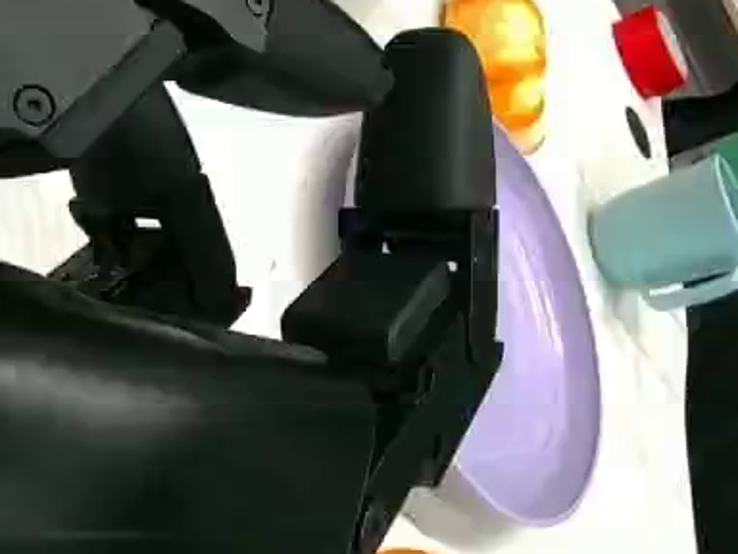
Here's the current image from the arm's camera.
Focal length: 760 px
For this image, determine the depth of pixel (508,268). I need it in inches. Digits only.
15.7
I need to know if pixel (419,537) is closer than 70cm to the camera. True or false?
true
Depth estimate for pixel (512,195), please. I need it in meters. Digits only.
0.413
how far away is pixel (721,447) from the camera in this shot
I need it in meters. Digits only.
0.871
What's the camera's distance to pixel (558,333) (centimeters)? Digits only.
40.6
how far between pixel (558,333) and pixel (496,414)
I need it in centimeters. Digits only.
8.1
